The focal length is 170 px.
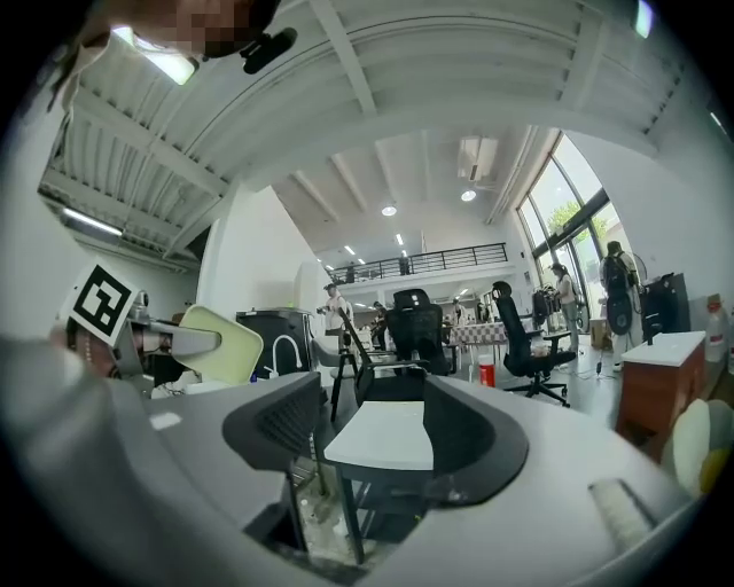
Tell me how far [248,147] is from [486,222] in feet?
24.094

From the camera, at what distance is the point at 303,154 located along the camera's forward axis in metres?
1.216

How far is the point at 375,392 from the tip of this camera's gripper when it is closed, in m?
1.001

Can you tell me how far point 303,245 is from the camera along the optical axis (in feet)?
12.075

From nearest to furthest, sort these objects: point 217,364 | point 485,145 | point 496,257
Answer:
point 217,364 < point 485,145 < point 496,257

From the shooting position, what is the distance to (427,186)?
5714 millimetres

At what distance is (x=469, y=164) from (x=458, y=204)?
2423 millimetres

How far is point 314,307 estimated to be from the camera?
246.1 centimetres

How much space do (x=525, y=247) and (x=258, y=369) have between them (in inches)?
274.86

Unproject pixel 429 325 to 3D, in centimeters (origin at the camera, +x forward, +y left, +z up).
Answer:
(131.4, -47.2, -28.2)

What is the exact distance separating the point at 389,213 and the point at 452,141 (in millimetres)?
3098

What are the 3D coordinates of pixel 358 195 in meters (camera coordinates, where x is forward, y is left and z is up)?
(6.248, 0.450, 3.673)

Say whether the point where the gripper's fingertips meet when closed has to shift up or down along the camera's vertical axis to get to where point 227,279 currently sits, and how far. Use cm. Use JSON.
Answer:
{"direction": "up", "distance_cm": 14.2}

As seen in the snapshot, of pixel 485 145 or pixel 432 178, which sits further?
pixel 432 178

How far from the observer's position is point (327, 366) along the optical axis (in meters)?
1.472

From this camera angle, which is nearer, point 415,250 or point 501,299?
point 501,299

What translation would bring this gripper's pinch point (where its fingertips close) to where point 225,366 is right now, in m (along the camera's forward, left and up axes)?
(0.086, 0.200, -0.057)

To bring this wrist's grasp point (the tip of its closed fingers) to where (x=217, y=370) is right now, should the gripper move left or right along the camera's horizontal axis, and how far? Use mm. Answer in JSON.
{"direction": "left", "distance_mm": 205}

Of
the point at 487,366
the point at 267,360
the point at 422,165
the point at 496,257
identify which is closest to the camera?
the point at 487,366

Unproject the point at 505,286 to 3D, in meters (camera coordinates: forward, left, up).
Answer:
(1.249, -1.146, 0.029)

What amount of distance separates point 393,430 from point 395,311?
1.007 m

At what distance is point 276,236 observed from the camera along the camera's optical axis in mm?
2756

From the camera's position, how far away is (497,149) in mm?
3252

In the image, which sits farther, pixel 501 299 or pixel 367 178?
pixel 367 178

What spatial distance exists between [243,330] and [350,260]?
24.053ft

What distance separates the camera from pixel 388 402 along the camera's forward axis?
72.3 cm

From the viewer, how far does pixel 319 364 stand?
1616 mm
